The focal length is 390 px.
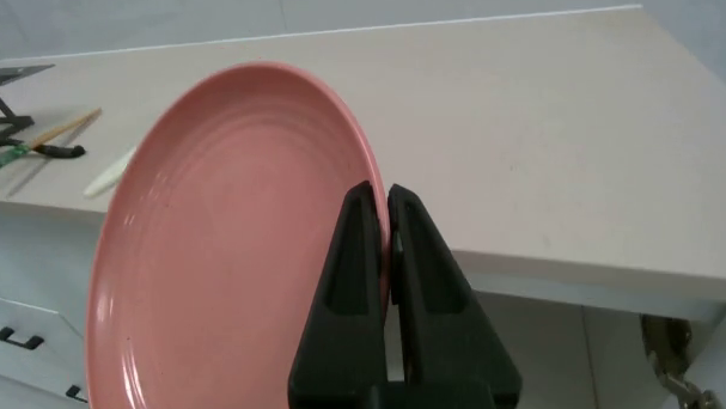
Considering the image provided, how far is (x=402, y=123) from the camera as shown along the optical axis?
0.40 m

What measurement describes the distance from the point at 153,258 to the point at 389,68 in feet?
1.46

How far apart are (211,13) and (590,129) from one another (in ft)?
2.64

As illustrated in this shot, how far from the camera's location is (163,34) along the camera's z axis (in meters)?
0.91

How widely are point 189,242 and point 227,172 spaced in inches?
1.44

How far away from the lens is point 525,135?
0.34m

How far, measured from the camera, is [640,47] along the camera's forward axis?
0.48 metres

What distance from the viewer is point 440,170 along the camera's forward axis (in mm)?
315

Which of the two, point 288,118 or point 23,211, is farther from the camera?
point 23,211

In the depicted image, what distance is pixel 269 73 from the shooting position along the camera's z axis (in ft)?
0.48

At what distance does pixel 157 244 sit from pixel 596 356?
544 millimetres

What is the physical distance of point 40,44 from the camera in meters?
1.05

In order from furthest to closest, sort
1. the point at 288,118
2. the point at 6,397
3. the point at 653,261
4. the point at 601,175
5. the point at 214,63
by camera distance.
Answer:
the point at 6,397 → the point at 214,63 → the point at 601,175 → the point at 653,261 → the point at 288,118

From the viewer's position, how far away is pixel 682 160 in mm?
283

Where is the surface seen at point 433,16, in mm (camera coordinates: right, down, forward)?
(125, -337, 703)

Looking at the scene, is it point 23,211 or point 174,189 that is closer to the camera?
point 174,189

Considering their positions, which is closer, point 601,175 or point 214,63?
point 601,175

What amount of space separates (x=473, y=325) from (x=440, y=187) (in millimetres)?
225

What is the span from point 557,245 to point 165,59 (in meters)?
0.85

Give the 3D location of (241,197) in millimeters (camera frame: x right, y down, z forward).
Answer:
(-51, -3, 163)

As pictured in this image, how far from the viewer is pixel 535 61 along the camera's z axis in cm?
48.8

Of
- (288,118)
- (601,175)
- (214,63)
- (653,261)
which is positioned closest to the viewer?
(288,118)

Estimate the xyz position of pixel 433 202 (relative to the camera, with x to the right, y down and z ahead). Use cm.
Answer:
(5.0, -0.1, 28.0)
